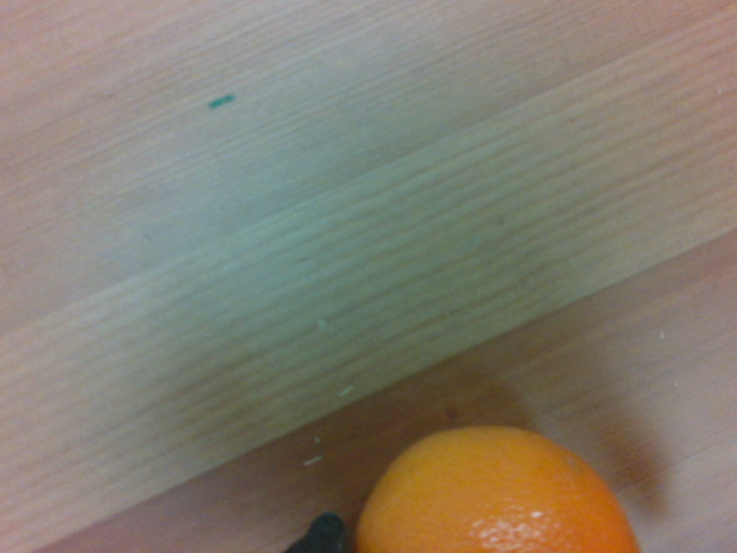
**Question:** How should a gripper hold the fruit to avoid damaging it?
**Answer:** Gently, around its sides, without squeezing hard.

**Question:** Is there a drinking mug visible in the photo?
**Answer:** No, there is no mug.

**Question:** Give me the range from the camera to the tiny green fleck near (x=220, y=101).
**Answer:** Approximately 4.8 in.

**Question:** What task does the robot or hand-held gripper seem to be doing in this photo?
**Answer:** It seems to be reaching for or handling a round orange fruit on a wooden surface.

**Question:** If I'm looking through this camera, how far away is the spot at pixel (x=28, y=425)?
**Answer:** Approximately 4.9 in.

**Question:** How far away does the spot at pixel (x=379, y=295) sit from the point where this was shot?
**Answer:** Approximately 5.0 in.

